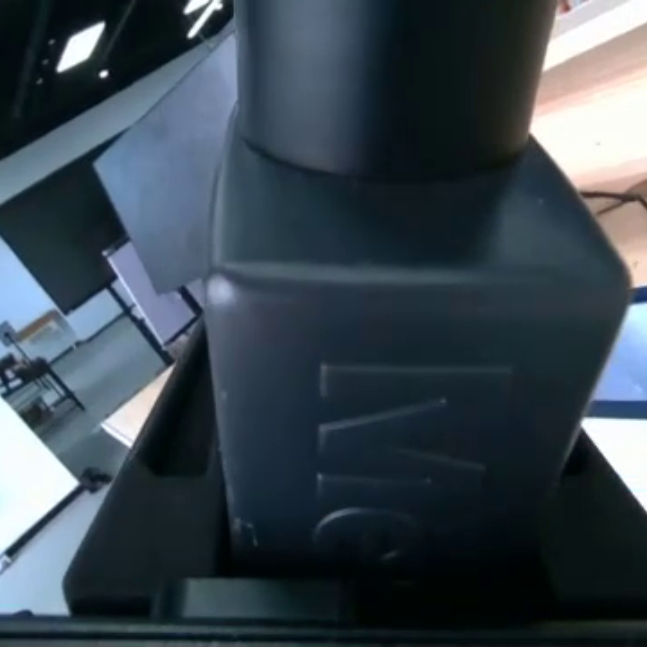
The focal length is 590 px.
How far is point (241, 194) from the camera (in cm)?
5.8
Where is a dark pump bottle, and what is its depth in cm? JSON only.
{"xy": [416, 311], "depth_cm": 5.1}
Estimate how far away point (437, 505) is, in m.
0.065
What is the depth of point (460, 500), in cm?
6.5
